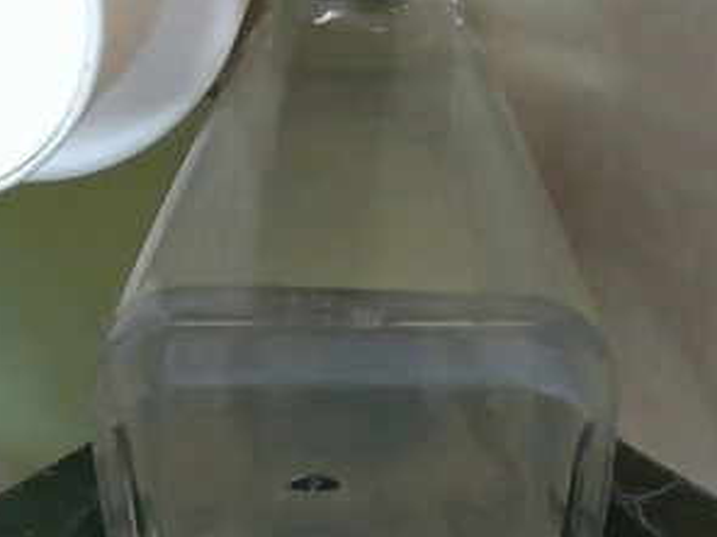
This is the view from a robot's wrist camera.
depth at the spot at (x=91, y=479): 3.9 inches
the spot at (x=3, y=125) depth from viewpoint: 4.1 inches
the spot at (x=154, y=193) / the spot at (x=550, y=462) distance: 3.3 inches
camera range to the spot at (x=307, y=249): 4.6 inches
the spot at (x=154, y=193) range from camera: 6.1 inches
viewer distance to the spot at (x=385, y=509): 3.8 inches
